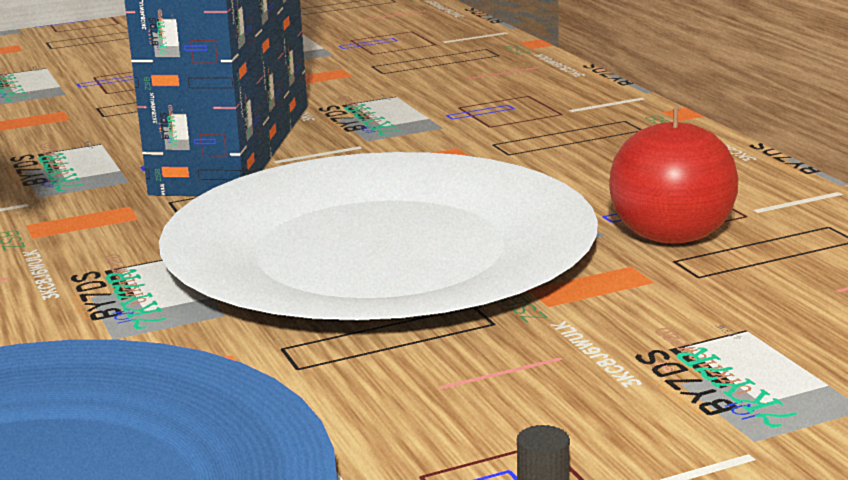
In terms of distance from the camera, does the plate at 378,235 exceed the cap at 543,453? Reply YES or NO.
YES.
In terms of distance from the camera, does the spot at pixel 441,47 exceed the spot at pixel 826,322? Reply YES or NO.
YES.
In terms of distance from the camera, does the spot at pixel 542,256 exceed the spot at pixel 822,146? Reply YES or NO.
NO.
